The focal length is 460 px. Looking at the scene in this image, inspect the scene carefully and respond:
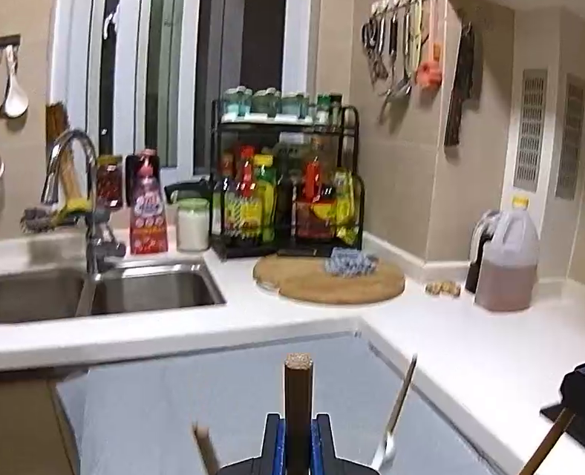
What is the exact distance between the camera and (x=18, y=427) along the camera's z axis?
688 mm

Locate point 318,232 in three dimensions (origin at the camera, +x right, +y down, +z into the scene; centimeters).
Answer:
(7.0, -1.4, 125.8)

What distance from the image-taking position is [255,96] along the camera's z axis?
1.17 meters

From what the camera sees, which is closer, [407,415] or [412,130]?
[407,415]

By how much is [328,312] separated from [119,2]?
1107 millimetres

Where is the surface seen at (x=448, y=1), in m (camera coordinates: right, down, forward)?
(0.338, -0.543, 0.887)

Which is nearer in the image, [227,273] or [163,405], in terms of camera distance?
[163,405]

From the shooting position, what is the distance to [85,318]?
2.600 ft

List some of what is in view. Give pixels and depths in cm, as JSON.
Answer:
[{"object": "grey-covered counter", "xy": [223, 395], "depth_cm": 65.6}]

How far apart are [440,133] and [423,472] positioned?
72.0 cm

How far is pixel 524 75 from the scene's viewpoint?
3.127ft

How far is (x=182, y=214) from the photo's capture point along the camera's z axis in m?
1.23

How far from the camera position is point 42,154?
1.12m

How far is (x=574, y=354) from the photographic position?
719 millimetres

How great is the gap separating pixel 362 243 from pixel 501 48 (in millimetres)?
661

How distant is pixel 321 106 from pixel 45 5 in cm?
85.0

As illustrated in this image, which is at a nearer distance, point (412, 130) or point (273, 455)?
point (273, 455)

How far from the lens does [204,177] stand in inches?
54.11
